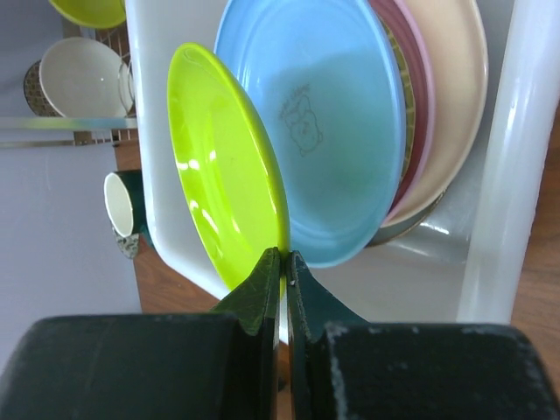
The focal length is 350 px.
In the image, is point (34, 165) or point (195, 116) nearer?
point (195, 116)

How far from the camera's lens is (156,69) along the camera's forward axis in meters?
0.30

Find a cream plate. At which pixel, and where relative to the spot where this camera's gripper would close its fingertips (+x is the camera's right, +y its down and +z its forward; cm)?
(459, 95), offset (10.4, -8.9, 5.3)

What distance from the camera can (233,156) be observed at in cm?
19.2

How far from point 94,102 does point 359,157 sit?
0.44 metres

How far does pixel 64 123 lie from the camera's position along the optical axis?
0.29 metres

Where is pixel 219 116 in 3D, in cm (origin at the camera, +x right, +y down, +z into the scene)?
(-3.8, -5.5, 19.0)

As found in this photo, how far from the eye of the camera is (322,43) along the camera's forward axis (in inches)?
8.19

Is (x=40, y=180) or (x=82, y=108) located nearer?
(x=82, y=108)

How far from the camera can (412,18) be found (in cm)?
18.1

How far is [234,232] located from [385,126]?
0.352 feet

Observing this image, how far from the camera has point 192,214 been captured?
0.794ft

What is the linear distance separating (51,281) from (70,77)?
407mm

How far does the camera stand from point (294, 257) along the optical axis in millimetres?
130

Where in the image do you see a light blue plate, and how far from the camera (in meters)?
(332,131), 0.223 meters

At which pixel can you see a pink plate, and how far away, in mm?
(421,95), 192 mm

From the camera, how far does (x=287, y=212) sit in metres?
0.14

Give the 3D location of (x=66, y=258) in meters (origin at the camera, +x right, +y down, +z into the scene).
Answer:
(-0.436, 0.085, 0.675)

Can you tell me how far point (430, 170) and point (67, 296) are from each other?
0.73 meters

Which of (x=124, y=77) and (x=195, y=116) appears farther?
(x=124, y=77)

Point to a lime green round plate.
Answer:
(223, 166)
